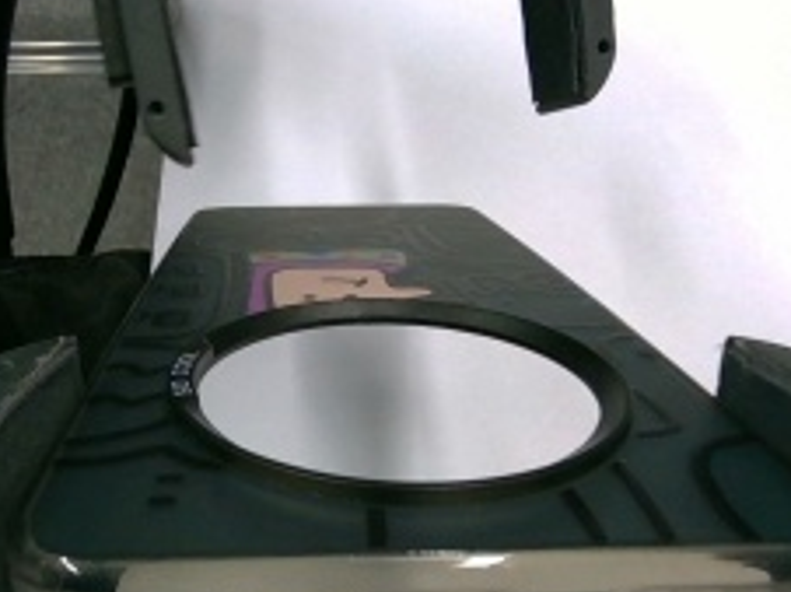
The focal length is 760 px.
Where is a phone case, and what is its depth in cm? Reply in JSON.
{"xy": [204, 551], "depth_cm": 6.7}
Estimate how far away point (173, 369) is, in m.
0.101
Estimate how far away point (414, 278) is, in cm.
15.7
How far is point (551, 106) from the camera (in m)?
0.172
